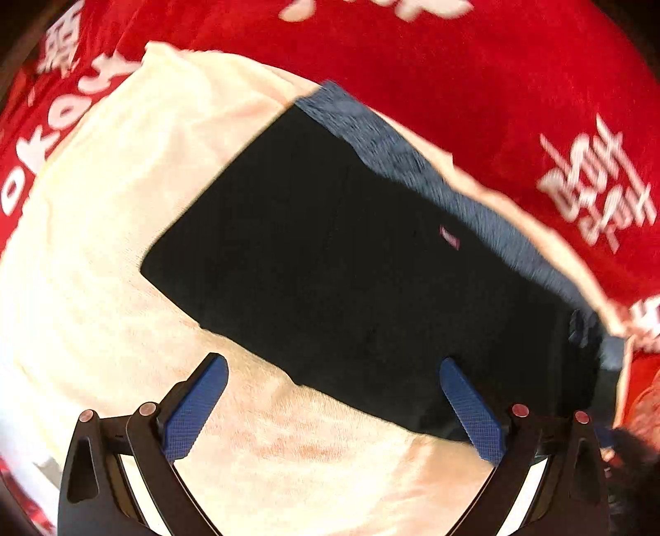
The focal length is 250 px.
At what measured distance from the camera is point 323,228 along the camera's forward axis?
0.165 m

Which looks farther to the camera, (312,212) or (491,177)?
(491,177)

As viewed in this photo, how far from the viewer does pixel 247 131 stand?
174 mm

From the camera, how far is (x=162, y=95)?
162 millimetres

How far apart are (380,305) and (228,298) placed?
9.7 centimetres

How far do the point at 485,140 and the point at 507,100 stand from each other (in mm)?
56

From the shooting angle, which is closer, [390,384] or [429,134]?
[390,384]

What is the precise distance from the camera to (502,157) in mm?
204

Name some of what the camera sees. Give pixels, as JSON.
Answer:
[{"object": "cream terry towel", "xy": [103, 256]}]

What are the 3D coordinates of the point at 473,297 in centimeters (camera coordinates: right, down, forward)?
(11.6, 1.4, 18.2)

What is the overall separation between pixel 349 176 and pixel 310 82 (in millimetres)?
132

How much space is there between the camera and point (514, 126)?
0.559 feet

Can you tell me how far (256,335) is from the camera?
14.9 centimetres

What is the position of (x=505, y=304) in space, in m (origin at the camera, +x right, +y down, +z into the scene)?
(0.158, 0.022, 0.190)

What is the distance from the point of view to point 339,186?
0.560 feet

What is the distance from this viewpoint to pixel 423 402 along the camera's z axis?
158 millimetres

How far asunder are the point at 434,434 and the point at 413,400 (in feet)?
0.137
